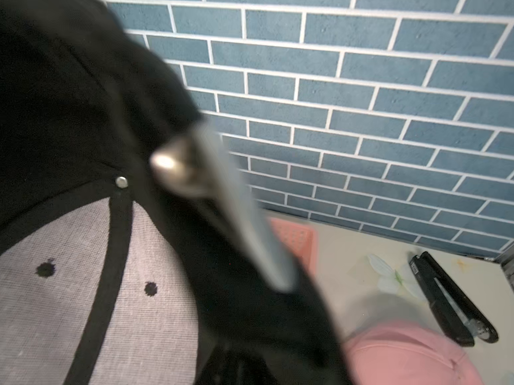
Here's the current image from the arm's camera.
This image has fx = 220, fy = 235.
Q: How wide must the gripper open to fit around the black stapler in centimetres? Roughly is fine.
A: 6
